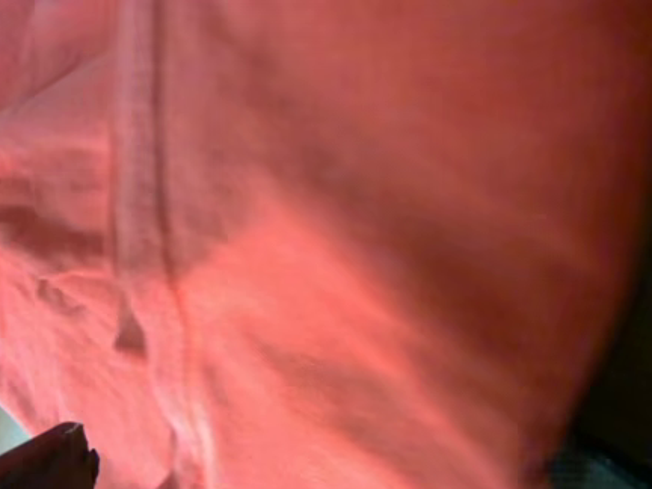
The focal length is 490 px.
alignment offset from the gripper's centerline to the red cloth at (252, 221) (m; positive means left and down):
0.02, -0.03
the red cloth depth along approach from fingertips (m):
0.05
